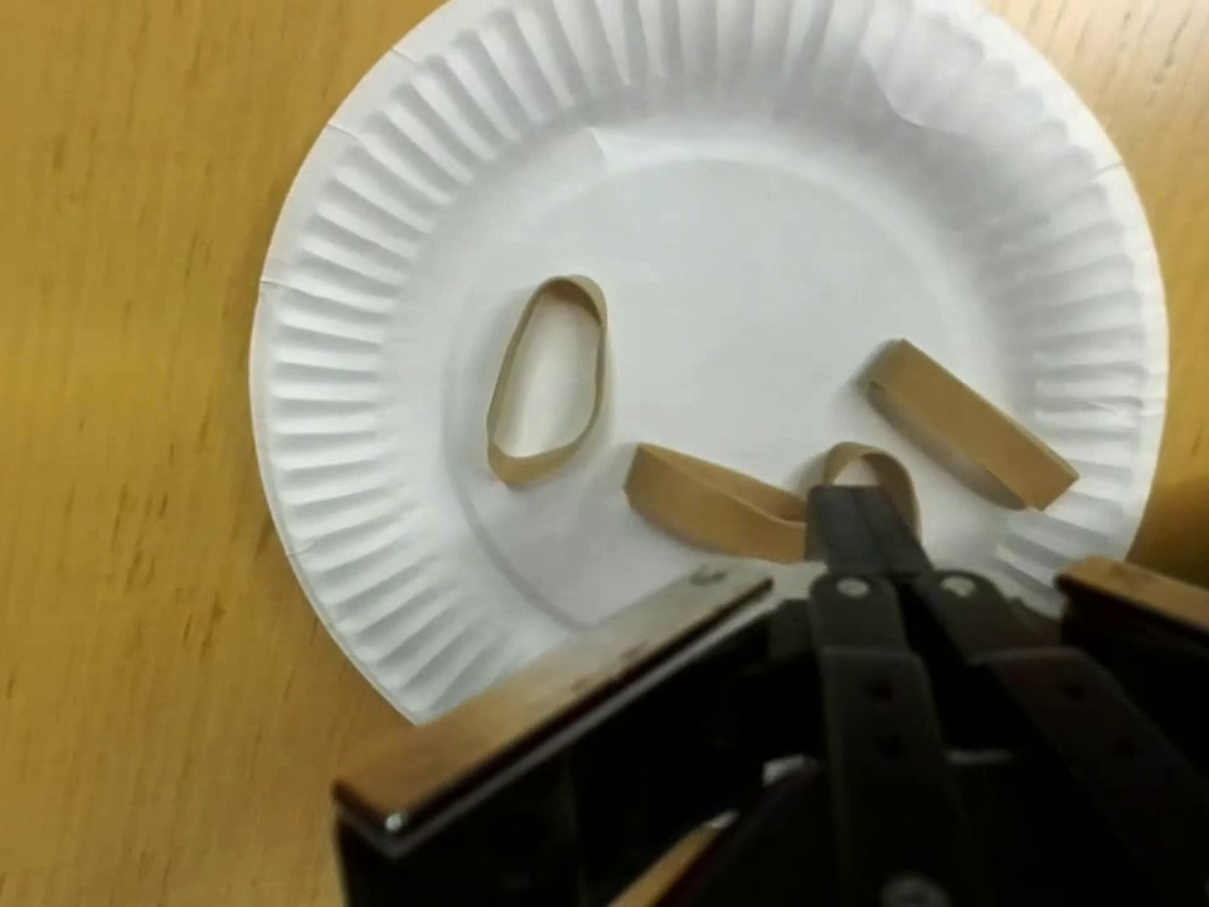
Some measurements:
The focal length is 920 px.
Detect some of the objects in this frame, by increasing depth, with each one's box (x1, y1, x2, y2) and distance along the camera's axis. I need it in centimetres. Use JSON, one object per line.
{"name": "white paper plate", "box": [251, 0, 1166, 719], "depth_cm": 22.5}
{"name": "tan rubber band", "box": [486, 275, 607, 486], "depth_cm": 22.6}
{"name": "tan rubber band", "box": [865, 340, 1078, 509], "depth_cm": 22.9}
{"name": "tan rubber band", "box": [623, 442, 918, 563], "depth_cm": 23.4}

